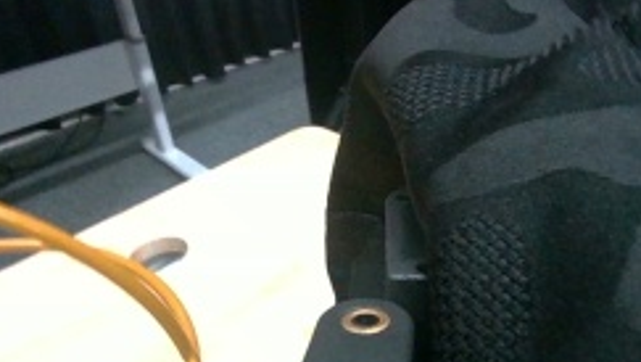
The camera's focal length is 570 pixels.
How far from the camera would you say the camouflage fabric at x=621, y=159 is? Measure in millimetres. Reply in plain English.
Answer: About 65 mm from the camera.
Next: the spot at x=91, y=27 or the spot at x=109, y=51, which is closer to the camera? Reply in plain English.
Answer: The spot at x=109, y=51 is the nearer one.
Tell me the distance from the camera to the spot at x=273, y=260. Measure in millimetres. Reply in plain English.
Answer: Close to 482 mm.
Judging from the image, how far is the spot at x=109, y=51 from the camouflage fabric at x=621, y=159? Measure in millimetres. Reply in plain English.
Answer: Best guess: 1849 mm.
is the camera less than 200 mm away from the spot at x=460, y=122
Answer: yes
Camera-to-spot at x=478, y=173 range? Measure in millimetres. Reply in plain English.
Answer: 74 mm, roughly.
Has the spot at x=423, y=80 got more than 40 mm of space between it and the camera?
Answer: yes
